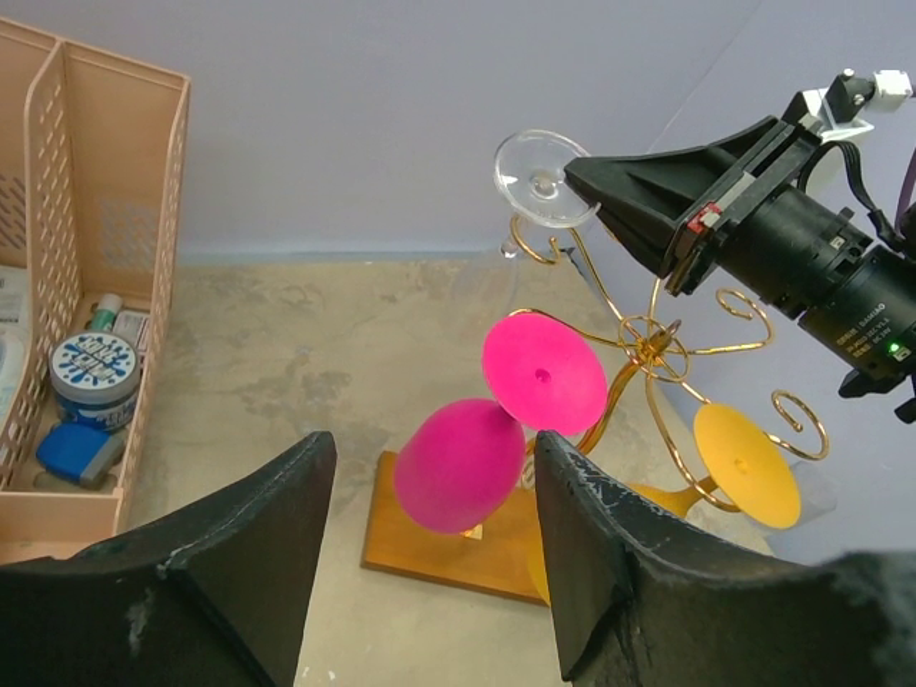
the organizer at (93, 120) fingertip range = 44.7 cm
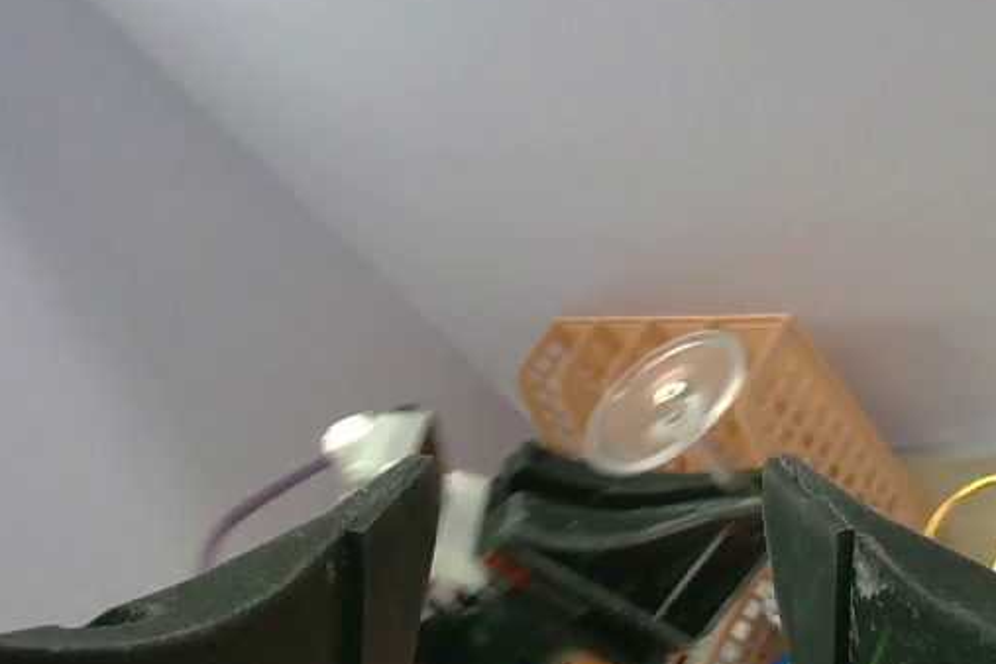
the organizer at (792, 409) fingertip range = 43.9 cm
